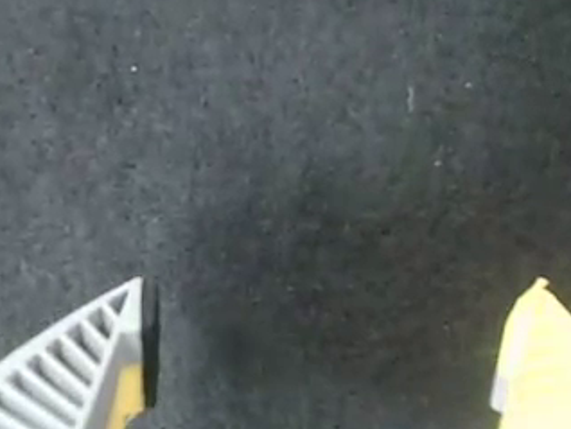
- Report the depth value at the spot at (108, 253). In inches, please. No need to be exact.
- 5 inches
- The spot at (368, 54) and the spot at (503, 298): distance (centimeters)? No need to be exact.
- 5 centimeters
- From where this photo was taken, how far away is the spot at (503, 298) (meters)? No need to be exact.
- 0.14 meters
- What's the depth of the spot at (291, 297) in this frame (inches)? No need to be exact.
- 5 inches
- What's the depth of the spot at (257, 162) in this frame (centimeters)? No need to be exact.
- 14 centimeters
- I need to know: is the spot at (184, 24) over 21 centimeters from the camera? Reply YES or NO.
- NO
